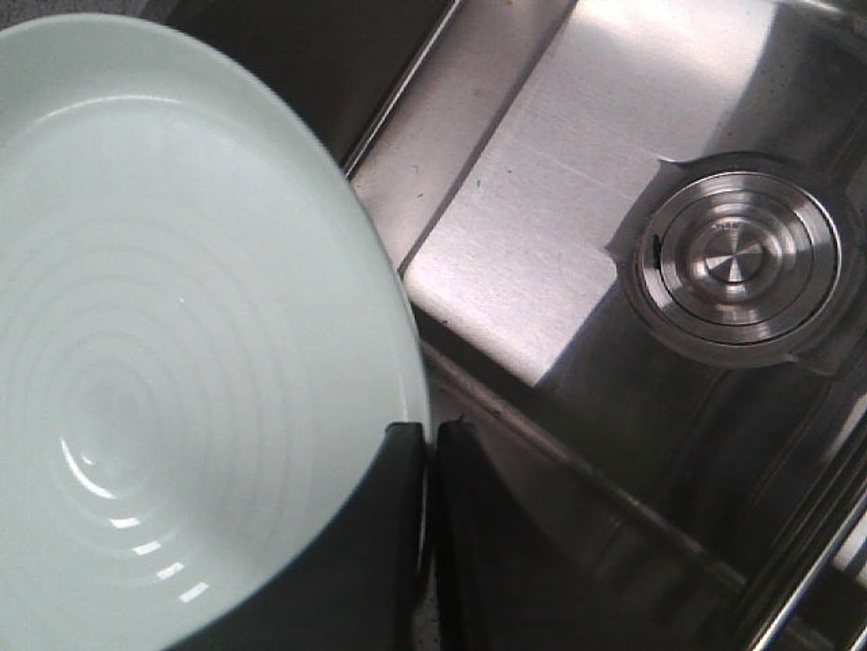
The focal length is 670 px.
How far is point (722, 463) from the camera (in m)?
0.410
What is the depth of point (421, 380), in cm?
13.3
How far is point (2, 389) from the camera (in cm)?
17.5
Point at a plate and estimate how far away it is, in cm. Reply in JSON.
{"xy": [209, 346], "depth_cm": 15.9}
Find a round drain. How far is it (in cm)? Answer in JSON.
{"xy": [738, 254], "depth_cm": 42.8}
